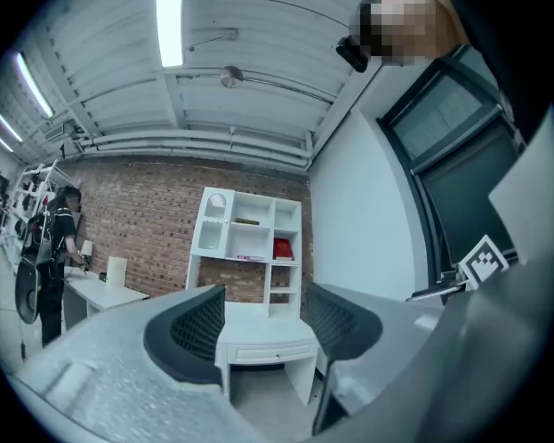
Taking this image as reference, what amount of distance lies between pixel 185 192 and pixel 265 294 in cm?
148.1

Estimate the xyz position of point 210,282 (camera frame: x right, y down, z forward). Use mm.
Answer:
(-689, 641, 1245)

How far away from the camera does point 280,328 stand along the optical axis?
867 mm

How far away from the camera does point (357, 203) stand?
1.062 metres

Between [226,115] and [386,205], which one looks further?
[226,115]

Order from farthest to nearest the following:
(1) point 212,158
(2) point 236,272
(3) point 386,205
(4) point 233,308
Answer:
(1) point 212,158 > (2) point 236,272 > (4) point 233,308 > (3) point 386,205

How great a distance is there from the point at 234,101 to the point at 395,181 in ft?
5.828

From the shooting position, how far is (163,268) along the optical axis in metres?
1.134

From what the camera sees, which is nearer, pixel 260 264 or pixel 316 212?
pixel 260 264

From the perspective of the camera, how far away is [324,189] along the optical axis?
157.9cm

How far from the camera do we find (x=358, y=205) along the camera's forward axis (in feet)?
3.415

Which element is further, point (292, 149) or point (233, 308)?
point (292, 149)

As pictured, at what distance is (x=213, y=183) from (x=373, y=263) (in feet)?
6.008

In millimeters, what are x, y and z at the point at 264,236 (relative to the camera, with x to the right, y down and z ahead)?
(-138, 163, 1475)

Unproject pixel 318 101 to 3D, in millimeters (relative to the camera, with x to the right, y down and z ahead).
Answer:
(492, -1366, 1196)

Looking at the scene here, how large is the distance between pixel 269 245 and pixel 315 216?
31.52 inches

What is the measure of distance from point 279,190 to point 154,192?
1652 mm

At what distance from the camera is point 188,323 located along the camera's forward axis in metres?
0.062

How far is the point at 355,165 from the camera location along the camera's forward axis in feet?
3.574

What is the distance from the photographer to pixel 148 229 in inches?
46.38

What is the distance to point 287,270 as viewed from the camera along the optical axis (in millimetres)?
1504

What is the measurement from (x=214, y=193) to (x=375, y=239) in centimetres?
141.6

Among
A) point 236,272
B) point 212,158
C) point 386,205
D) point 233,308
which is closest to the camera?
point 386,205
